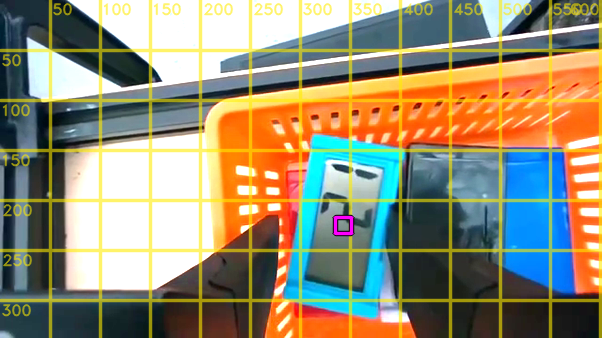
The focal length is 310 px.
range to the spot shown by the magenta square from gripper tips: 0.5 centimetres
